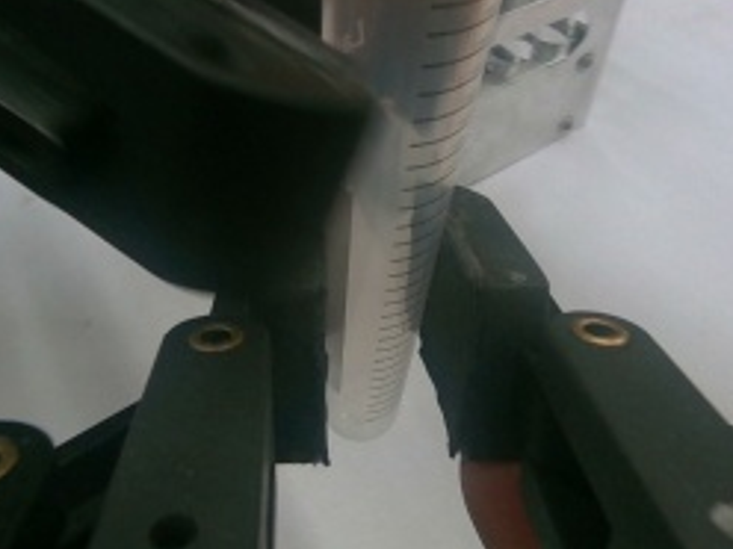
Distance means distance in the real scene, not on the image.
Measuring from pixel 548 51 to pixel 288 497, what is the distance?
0.183 metres

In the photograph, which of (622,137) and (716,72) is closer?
(622,137)

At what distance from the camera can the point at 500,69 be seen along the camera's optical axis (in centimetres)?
23.2

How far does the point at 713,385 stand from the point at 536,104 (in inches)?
4.73

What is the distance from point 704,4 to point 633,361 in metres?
0.370

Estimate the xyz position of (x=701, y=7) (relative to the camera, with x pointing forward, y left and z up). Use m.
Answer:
(0.361, -0.186, 0.149)

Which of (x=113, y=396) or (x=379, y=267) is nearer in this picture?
(x=379, y=267)

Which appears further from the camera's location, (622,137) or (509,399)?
(622,137)

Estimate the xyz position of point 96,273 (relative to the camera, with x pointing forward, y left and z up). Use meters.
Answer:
(0.236, 0.102, 0.001)

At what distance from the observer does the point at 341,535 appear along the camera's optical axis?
0.584 ft

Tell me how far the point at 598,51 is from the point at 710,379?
133 mm

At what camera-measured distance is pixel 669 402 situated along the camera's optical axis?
0.208 feet

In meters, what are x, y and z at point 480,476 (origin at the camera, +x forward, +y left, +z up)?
(0.086, -0.015, -0.026)

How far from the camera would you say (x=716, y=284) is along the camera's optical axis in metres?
0.235

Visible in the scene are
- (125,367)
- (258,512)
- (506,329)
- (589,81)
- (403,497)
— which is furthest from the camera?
(589,81)

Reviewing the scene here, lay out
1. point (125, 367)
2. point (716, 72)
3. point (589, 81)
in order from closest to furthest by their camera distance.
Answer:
point (125, 367), point (589, 81), point (716, 72)

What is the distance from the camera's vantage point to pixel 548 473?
0.074 meters

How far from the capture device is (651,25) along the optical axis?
0.349 metres

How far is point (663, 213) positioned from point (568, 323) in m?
0.206

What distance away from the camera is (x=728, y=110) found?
30.0 centimetres

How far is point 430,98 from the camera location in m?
0.068

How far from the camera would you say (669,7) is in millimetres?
361

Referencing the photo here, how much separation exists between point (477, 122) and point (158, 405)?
20.3cm
